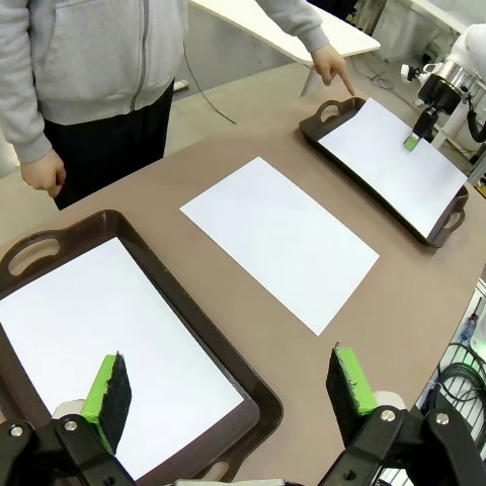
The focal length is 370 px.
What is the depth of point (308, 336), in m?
0.51
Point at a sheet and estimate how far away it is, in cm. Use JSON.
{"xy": [270, 227], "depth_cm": 60.5}
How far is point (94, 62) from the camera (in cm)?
53.2
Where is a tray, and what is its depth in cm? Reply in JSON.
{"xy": [227, 442], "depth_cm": 40.8}
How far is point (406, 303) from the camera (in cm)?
57.2
